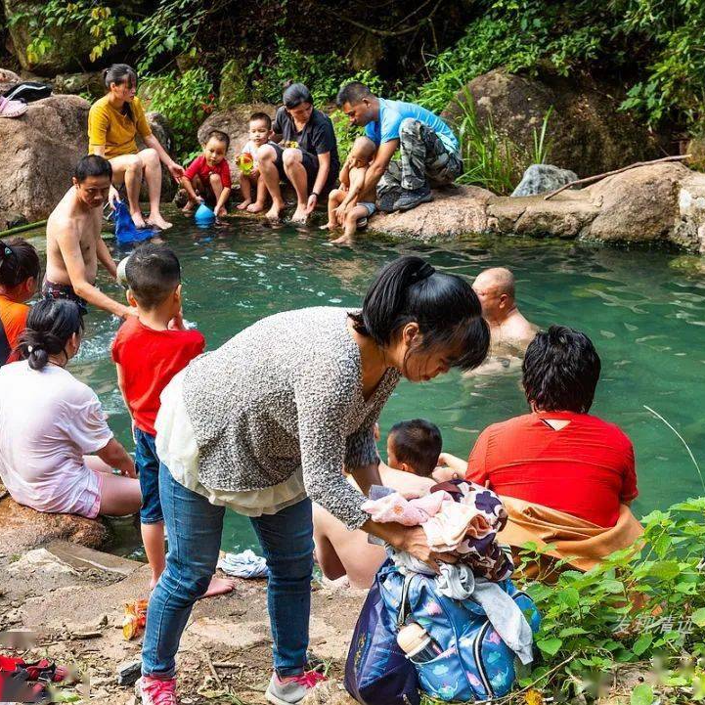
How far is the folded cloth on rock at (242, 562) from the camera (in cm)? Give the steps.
Endpoints: (218, 567), (266, 562)
True size ≈ 21.6 cm
Apparent size = √((266 - 218)² + (567 - 562)²) = 48 px
Focal length ≈ 970 px
Distance = focal length · true size / apparent size = 970 · 21.6 / 48 = 436.5 cm
